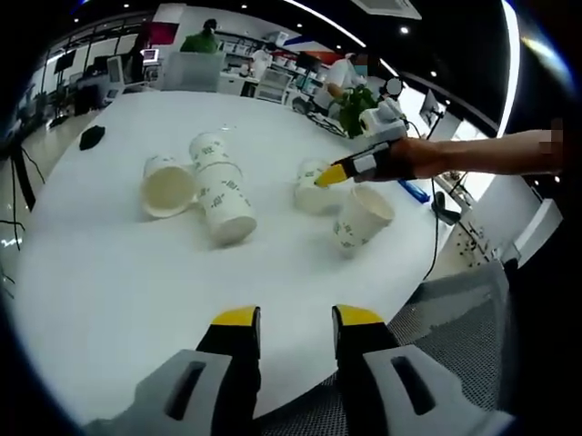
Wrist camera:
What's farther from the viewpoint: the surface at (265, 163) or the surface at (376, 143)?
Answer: surface at (265, 163)
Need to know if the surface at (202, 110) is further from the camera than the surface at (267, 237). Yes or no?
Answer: yes
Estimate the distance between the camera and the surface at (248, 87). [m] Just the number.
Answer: 2.380
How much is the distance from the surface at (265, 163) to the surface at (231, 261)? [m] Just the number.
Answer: 0.263
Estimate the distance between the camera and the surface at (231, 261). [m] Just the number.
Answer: 0.217
